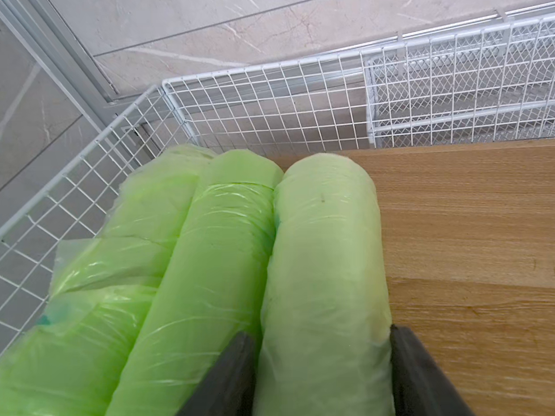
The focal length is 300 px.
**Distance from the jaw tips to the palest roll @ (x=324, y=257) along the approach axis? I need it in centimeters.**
1.8 cm.

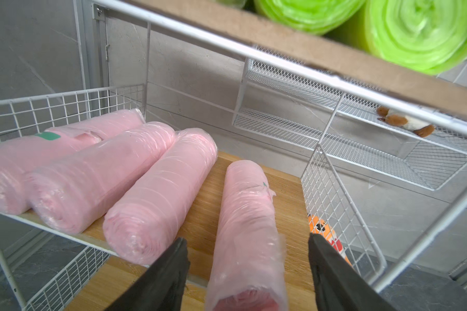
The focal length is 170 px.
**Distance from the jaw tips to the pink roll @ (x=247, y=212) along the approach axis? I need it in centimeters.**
4.0 cm.

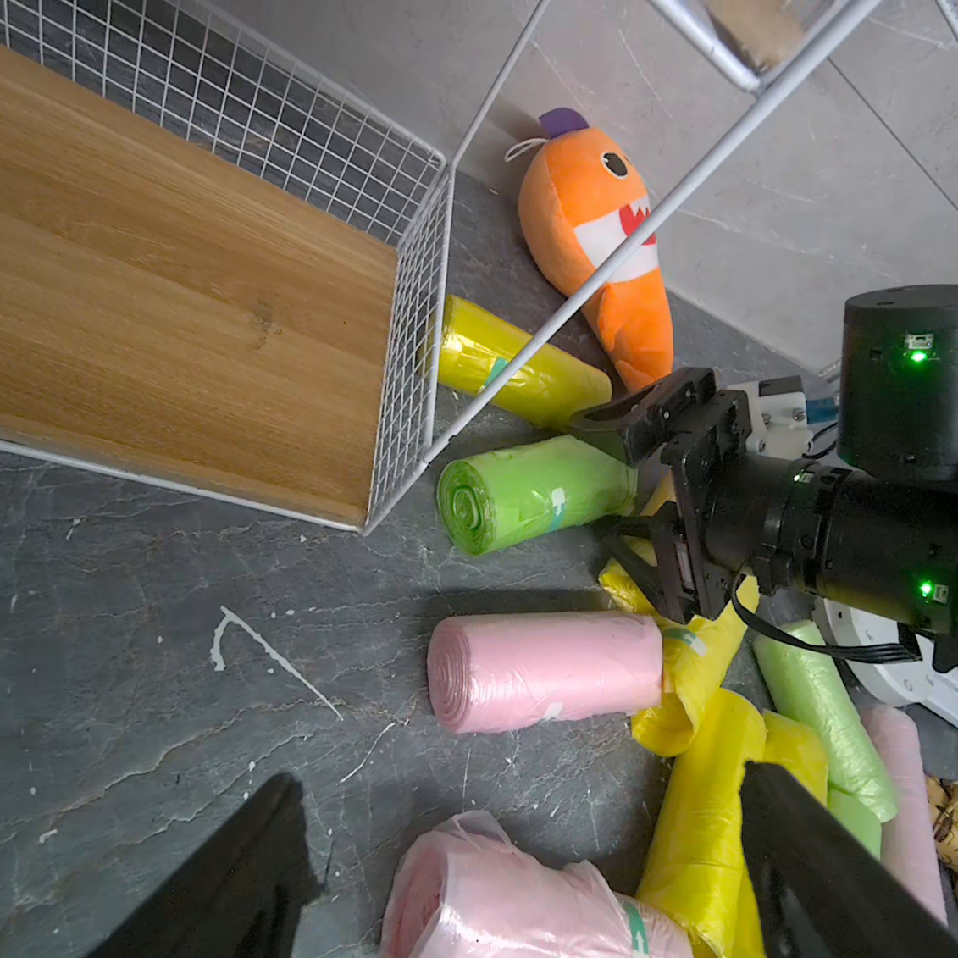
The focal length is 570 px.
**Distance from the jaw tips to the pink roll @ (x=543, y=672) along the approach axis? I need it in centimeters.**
14.4 cm.

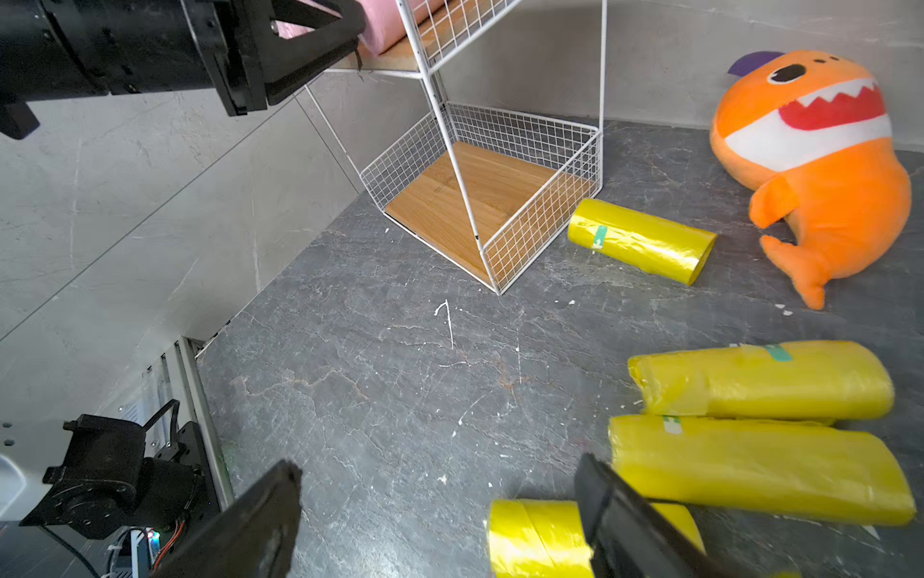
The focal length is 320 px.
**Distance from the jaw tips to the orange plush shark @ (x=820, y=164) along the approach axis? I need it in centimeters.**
22.9 cm.

